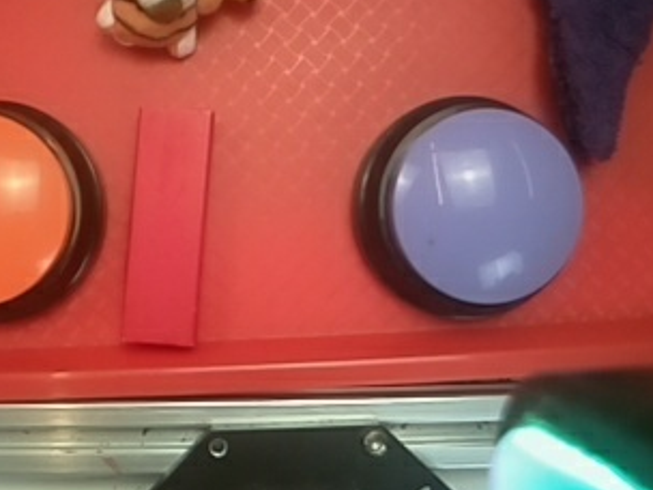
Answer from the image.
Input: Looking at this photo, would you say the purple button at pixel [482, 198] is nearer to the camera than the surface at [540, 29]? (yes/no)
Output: yes
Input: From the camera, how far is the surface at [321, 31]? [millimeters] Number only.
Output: 293
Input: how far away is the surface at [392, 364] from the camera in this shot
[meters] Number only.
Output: 0.286
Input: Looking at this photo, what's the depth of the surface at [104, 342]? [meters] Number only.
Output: 0.278
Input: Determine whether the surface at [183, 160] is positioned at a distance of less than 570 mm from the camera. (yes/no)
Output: yes
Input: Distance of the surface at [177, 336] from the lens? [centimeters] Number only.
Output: 27.4
